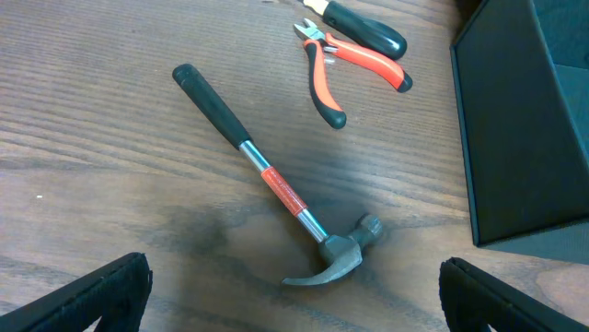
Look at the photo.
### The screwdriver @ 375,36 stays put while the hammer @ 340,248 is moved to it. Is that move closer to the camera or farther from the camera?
farther

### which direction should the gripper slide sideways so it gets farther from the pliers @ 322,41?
left

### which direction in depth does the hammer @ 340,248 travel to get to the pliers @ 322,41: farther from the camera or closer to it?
farther

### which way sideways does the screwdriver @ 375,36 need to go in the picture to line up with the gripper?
left

